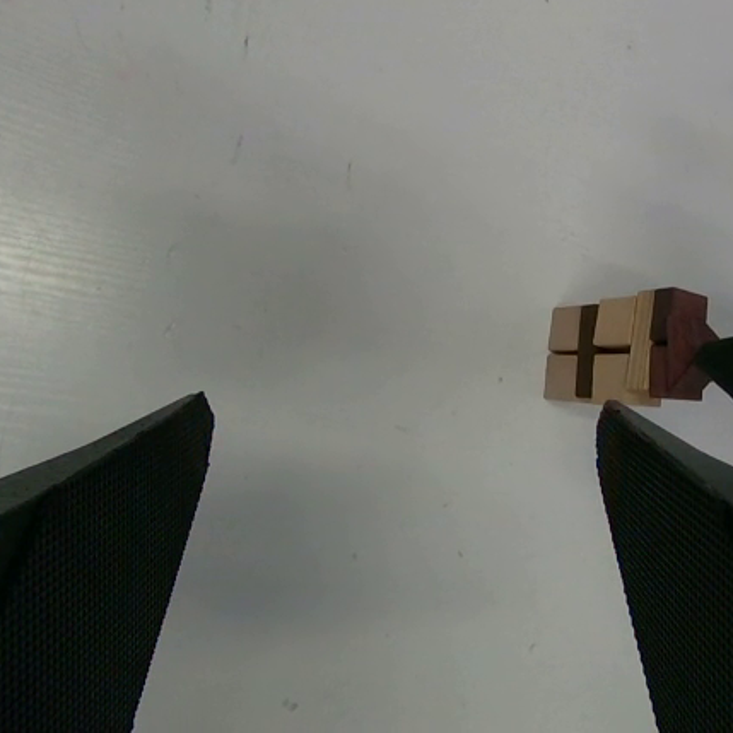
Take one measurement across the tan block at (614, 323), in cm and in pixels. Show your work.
Physical size ≈ 3.0 cm
Edge pixels: (612, 347), (617, 298)
Apparent size = √((617 − 612)² + (347 − 298)²) = 49 px
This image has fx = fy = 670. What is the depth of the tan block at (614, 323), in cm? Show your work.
Distance = focal length × physical size / apparent size = 670 × 3.0 / 49 = 41.0 cm
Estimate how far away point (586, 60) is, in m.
0.485
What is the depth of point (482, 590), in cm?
42.3
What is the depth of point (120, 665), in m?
0.106
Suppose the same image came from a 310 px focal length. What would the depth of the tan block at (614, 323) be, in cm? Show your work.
Distance = focal length × physical size / apparent size = 310 × 3.0 / 49 = 19.0 cm
